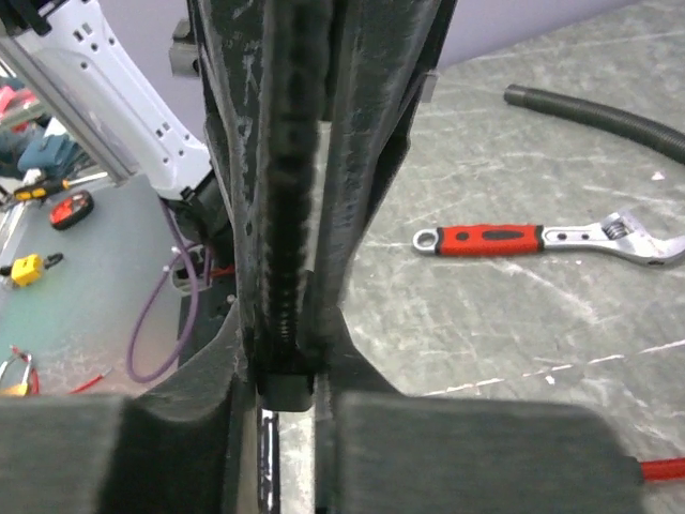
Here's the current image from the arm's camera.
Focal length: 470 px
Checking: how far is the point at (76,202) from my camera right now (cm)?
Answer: About 78.7 cm.
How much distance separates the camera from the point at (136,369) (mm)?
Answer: About 550 mm.
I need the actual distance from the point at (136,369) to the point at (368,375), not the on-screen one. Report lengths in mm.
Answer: About 541 mm.
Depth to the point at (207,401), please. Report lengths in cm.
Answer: About 7.2 cm.
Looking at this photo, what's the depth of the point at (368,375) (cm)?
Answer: About 8.8 cm.
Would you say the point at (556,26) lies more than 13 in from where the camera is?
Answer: Yes.
